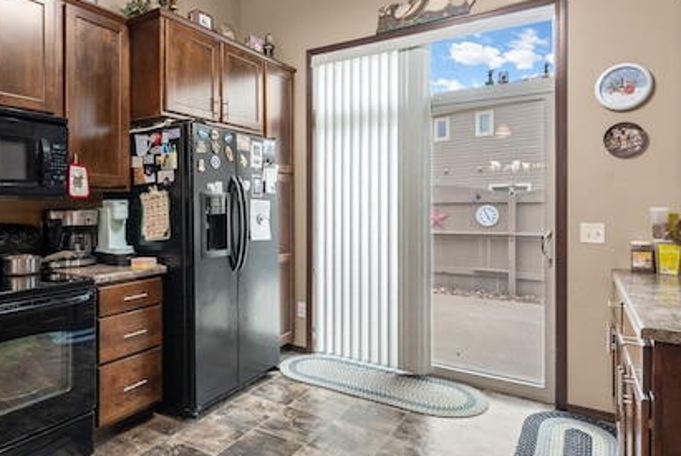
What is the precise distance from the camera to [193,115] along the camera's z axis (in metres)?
2.88

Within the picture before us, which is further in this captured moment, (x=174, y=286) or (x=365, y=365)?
(x=365, y=365)

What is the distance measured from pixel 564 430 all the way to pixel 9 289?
2893mm

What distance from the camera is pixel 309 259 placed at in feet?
12.6

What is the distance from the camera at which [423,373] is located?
3.44 m

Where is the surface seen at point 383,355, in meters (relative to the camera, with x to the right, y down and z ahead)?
(0.30, 0.95, 3.59)

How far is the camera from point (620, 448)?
239 cm

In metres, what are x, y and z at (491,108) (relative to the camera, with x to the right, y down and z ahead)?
(0.97, -0.79, 3.27)

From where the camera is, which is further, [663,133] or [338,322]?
[338,322]

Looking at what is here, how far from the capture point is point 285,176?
380 cm

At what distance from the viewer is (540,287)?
3226 millimetres

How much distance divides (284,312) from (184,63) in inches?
80.8

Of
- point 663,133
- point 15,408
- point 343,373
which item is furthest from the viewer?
point 343,373

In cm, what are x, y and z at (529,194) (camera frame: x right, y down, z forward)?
(119, -21, 322)

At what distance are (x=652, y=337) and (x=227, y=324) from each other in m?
2.16

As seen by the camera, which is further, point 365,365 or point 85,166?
point 365,365

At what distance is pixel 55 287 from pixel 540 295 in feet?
9.35

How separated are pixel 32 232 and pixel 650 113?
11.4 feet

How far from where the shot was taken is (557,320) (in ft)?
9.96

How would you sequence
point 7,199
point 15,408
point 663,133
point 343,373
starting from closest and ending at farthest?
point 15,408 → point 7,199 → point 663,133 → point 343,373

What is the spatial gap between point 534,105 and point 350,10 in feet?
4.93

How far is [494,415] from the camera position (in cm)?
291

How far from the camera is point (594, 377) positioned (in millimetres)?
2946
